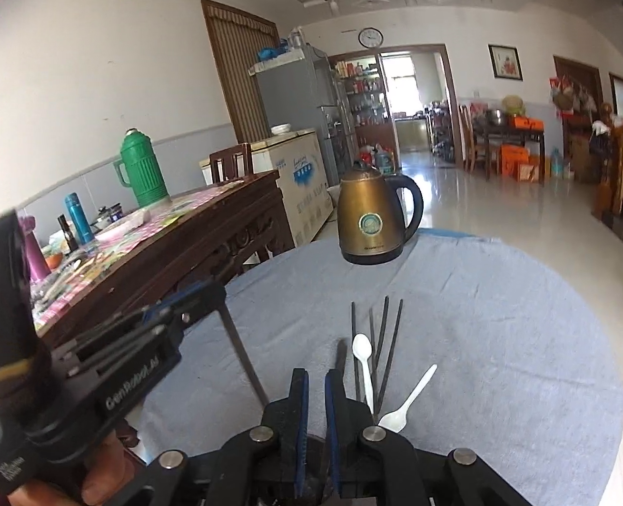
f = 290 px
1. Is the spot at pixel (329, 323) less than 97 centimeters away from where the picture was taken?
yes
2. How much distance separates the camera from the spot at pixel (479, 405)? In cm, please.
28.2 centimeters
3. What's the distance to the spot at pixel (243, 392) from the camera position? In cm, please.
39.2 centimeters
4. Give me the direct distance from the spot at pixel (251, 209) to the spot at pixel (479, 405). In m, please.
0.824 meters
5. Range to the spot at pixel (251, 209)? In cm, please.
92.4 centimeters
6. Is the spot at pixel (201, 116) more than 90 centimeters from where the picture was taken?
yes
